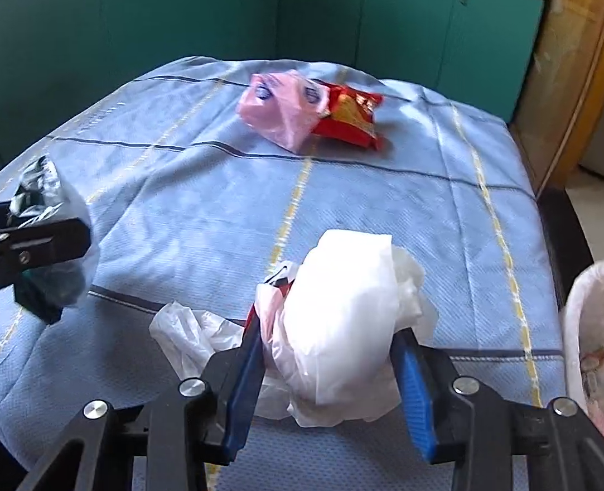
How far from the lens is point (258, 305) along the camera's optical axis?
11.3cm

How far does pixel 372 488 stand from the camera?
0.384 ft

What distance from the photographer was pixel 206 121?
0.333m

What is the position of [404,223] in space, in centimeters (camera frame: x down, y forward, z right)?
(-1.5, 23.1, 7.1)

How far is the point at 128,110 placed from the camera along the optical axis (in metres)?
0.363

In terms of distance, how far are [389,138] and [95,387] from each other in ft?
1.022

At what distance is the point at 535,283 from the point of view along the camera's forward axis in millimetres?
195

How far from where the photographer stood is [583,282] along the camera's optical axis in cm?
20.7

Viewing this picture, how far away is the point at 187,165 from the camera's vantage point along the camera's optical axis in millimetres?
270

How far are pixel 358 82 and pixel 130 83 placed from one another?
12.98 inches

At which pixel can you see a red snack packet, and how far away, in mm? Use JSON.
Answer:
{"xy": [352, 119], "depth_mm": 302}

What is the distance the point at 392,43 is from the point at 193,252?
1.593m

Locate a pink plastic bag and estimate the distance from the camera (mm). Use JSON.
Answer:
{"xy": [279, 108], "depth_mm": 268}

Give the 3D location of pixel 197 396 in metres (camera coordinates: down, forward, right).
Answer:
(0.035, 0.072, -0.025)

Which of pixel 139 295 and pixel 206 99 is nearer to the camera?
pixel 139 295

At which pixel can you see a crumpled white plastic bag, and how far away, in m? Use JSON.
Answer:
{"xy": [347, 313], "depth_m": 0.099}

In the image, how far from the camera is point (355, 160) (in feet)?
0.934

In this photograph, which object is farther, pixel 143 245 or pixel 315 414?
pixel 143 245

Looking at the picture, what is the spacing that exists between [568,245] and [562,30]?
87.0cm

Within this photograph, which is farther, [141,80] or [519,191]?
[141,80]
